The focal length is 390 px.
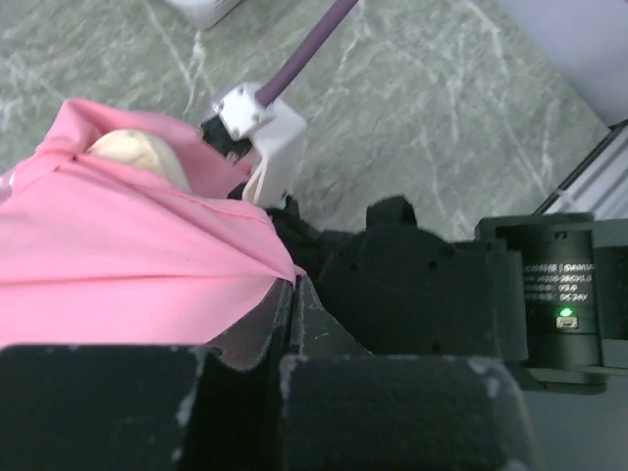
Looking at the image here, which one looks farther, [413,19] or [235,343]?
[413,19]

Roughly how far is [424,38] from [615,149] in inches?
12.16

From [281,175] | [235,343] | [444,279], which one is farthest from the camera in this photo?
[281,175]

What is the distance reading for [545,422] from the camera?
0.47 m

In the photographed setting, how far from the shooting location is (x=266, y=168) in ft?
0.64

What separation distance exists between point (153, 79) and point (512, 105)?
46.3 cm

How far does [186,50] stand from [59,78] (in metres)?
0.15

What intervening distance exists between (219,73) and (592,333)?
448mm

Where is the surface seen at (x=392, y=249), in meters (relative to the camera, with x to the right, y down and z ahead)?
(0.027, 0.004, 0.131)

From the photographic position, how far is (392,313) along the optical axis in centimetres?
12.9

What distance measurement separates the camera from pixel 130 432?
0.03 metres

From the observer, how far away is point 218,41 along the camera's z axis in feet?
1.53

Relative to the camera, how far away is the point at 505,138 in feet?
1.67

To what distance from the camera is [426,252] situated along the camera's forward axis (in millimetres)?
127

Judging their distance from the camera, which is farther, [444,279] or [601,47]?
[601,47]

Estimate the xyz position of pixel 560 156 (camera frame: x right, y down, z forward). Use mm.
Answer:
(337, -111, 517)

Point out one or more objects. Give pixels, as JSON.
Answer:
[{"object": "pillow", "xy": [137, 152]}]

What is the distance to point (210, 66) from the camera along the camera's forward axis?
461 millimetres
